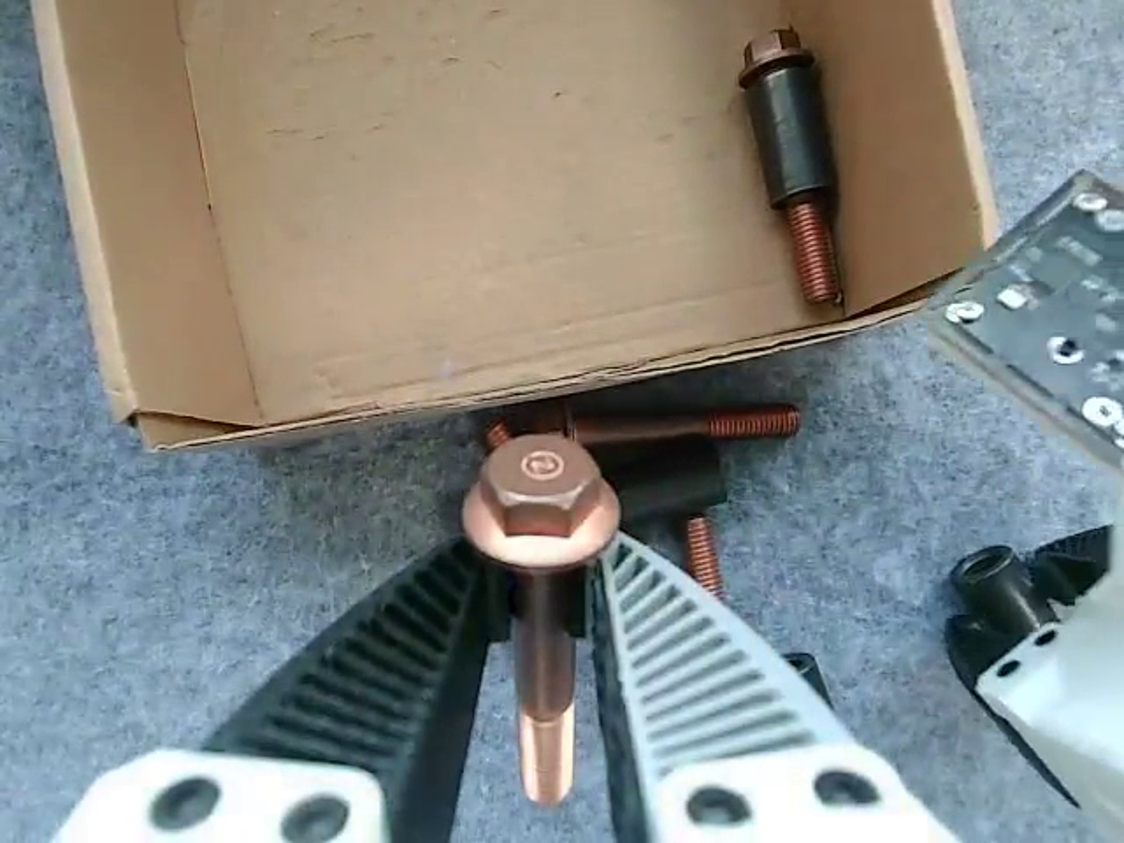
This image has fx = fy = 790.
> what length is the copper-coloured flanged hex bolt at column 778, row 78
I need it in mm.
Approximately 70 mm
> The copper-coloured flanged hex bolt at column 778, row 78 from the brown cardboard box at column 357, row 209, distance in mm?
Approximately 116 mm
